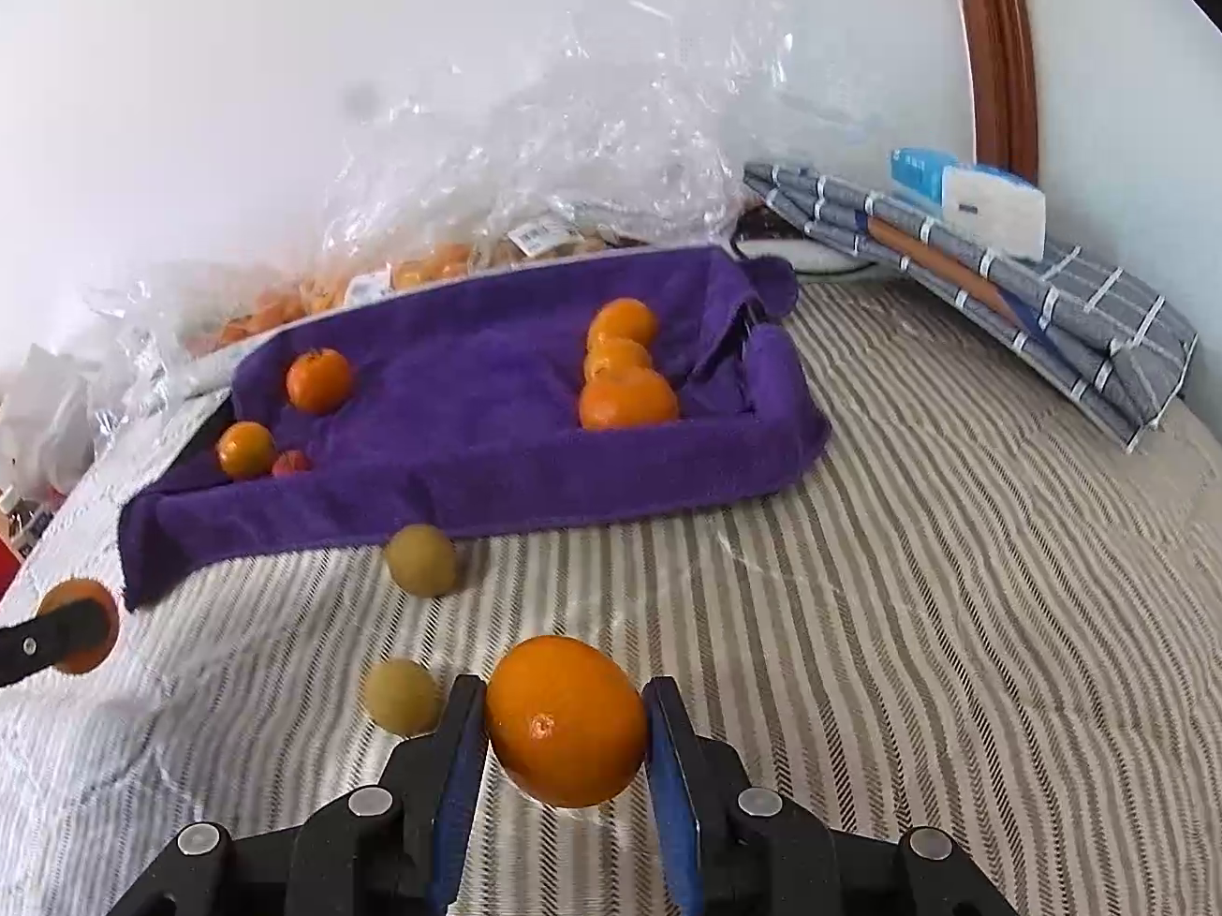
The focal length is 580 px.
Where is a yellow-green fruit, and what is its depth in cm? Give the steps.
Position in the image: (420, 556)
Edges: (415, 524), (425, 597)
Apparent size = sqrt((425 - 415)**2 + (597 - 524)**2) = 74 px
True size ~ 2.7 cm
Depth = focal length * true size / apparent size = 580 * 2.7 / 74 = 21.2 cm
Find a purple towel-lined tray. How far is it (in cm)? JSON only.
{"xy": [457, 430], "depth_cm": 28.1}
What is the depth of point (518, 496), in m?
0.215
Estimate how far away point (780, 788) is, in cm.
13.7
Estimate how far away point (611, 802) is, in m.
0.145
